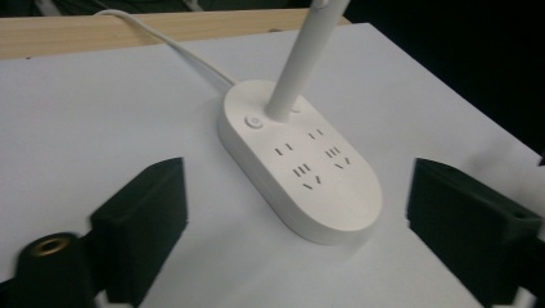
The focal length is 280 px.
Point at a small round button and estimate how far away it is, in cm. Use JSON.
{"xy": [255, 122], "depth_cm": 24.9}
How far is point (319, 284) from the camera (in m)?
0.211
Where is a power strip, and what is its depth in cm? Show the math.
Pixel: (311, 175)
Edges: (229, 91), (363, 231)
Size in the image = √((363 - 229)² + (231 - 91)²) = 194 px
Real size ≈ 17.0 cm
Distance from the camera = focal length × real size / size in the image = 280 × 17.0 / 194 = 24.5 cm
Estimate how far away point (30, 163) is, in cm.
19.4
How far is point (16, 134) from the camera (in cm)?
20.3
